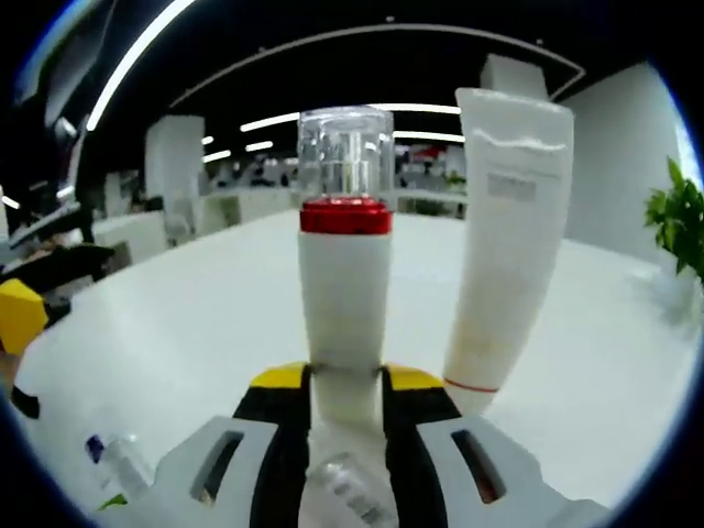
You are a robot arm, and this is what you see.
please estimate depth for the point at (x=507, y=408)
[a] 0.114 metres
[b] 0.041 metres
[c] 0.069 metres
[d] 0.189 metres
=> [a] 0.114 metres
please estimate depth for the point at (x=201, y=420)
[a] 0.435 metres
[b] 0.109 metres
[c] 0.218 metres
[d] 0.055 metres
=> [b] 0.109 metres
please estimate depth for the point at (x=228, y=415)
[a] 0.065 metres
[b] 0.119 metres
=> [b] 0.119 metres
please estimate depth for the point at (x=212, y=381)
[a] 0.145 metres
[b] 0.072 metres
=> [a] 0.145 metres
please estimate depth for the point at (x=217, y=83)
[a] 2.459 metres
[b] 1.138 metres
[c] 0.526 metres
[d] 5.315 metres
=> [a] 2.459 metres
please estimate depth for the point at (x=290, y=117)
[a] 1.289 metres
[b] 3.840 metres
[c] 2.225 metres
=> [b] 3.840 metres
